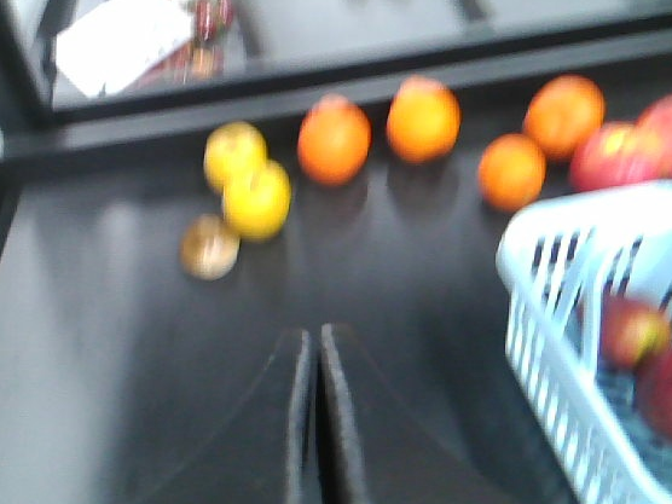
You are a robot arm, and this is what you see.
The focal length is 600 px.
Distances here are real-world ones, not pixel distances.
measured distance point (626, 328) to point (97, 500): 48.0cm
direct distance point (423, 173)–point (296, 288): 25.2cm
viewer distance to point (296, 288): 67.2cm
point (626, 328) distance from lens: 53.9cm
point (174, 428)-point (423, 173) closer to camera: Point (174, 428)
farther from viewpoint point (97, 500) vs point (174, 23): Point (174, 23)
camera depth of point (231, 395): 57.8cm
